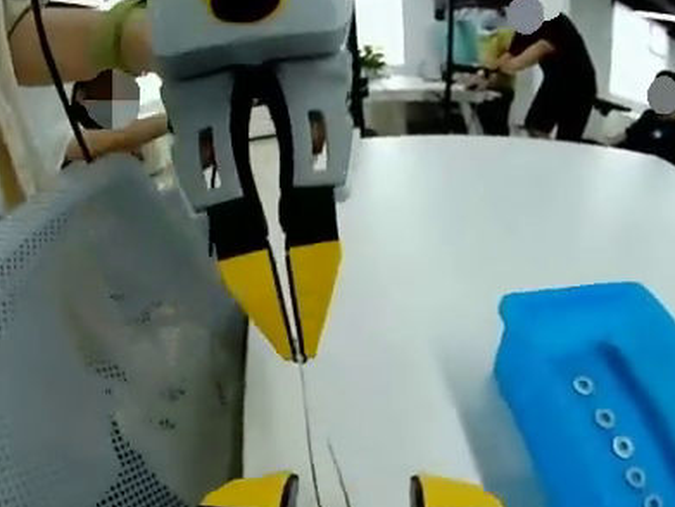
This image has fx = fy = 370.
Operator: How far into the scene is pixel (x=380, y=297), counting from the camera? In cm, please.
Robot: 28.2cm
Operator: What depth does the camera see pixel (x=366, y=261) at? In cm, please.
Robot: 33.0cm
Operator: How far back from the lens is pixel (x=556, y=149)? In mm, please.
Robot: 712mm
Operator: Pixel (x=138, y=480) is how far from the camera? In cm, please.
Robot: 15.1cm
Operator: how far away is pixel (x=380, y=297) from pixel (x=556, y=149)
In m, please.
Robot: 0.698m
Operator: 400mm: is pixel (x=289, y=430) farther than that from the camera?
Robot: No
